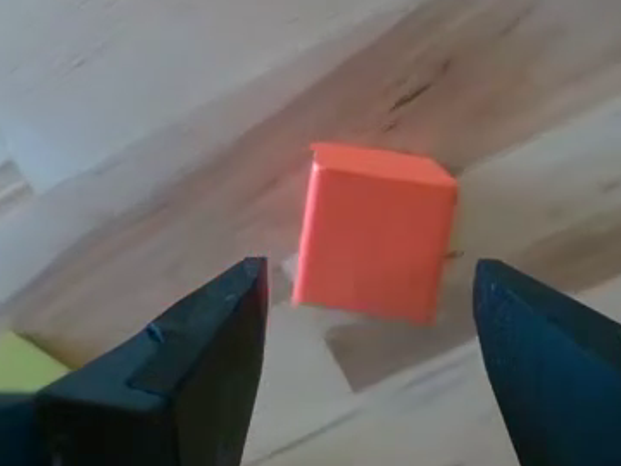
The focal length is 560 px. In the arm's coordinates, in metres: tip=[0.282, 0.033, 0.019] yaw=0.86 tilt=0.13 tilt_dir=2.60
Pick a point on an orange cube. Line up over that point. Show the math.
Orange cube: pixel (382, 194)
Spot straight below the gripper: (379, 276)
Error right in the picture ≈ 0.001 m
Error up in the picture ≈ 0.018 m
Picture right, in the arm's axes = (cos(yaw), sin(yaw)) = (cos(0.86), sin(0.86)) = (0.652, 0.758)
Picture up, in the arm's axes = (-sin(yaw), cos(yaw)) = (-0.758, 0.652)
Move = error right * picture right + error up * picture up = 0.001 * (0.652, 0.758) + 0.018 * (-0.758, 0.652) = (-0.013, 0.012) m
New position = tip + move = (0.282, 0.033) + (-0.013, 0.012) = (0.269, 0.045) m
Length of the move = sqrt((-0.013)^2 + 0.012^2) = 0.018 m
Already lined up (within 0.02 m)? 0.018 < 0.02, so yes
